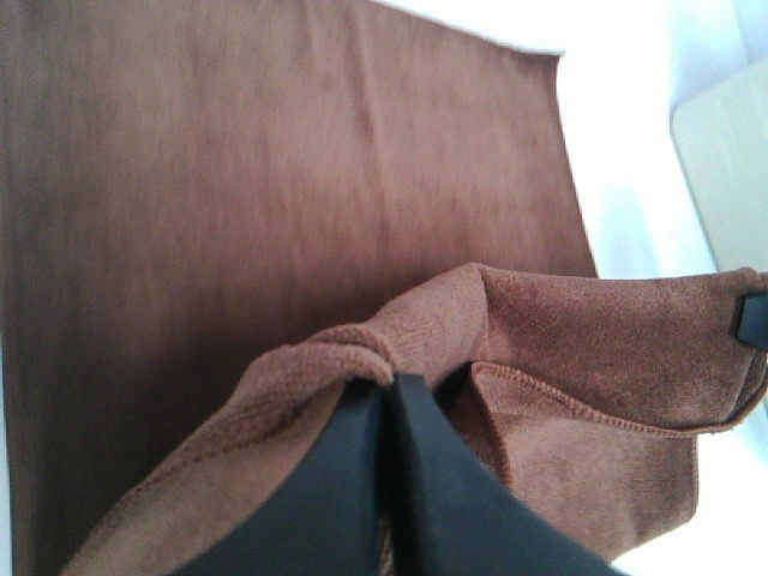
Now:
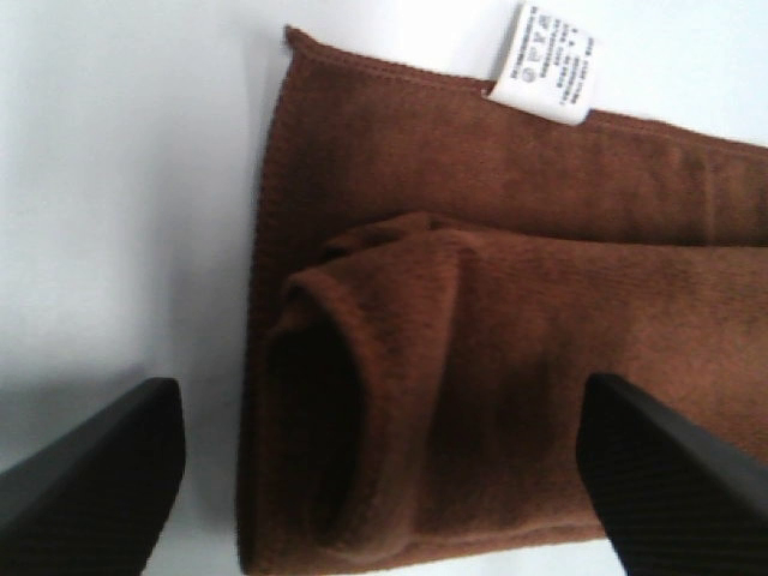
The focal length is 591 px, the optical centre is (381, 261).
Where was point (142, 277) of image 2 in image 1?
out of view
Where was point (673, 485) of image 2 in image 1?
on the gripper
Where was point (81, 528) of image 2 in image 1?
on the gripper
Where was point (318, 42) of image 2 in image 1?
out of view
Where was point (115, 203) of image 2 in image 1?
out of view
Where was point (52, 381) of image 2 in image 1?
out of view
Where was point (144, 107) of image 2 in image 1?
out of view
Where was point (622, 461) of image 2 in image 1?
on the gripper
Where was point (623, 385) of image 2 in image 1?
on the gripper
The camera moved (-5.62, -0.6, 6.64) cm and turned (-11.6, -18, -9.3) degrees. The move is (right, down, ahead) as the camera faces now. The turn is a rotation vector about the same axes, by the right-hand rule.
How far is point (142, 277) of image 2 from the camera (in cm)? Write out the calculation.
Same point in image 1: out of view, so can't triangulate
Depth by eye: about 13.2 cm
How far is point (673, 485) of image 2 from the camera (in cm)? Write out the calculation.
Same point in image 1: it moves with the camera, so can't triangulate
Depth by eye: about 8.9 cm
